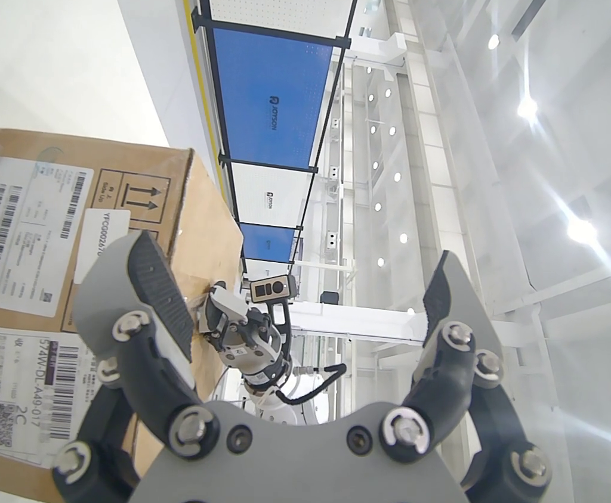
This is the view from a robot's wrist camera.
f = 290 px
What's the spatial distance between the point at (x=277, y=189) and the point at (x=23, y=404) in feet? about 11.3 feet
How much farther from the camera is the point at (x=591, y=325) than the point at (x=23, y=404) in feet? about 10.1 feet
how far between the point at (x=277, y=255) and the point at (x=315, y=115)
In feet, please. about 8.9 feet
Give me the range from the camera to the point at (x=315, y=115). In feet, please. about 8.4 feet
Which is farther from the spot the photo was taken from, the point at (x=130, y=126) or the point at (x=277, y=189)? the point at (x=277, y=189)
Is the camera more than 3 feet away from the point at (x=256, y=71)? yep
Estimate the distance from the camera to the point at (x=277, y=255). In feet, please. about 16.0 feet
Now find how far the point at (x=130, y=126) is from the point at (x=591, y=325). In feet, please. about 15.6 feet
